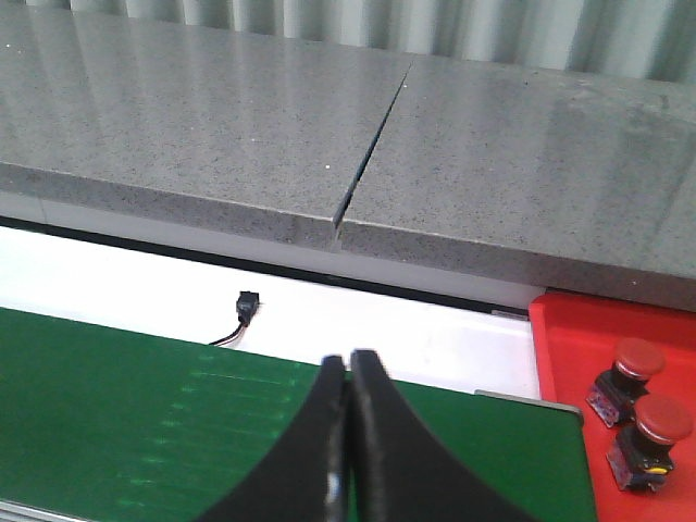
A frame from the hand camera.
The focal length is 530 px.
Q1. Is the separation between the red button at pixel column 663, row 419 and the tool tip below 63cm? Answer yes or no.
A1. yes

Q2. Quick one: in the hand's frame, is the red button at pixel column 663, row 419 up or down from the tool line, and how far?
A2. down 17.6cm

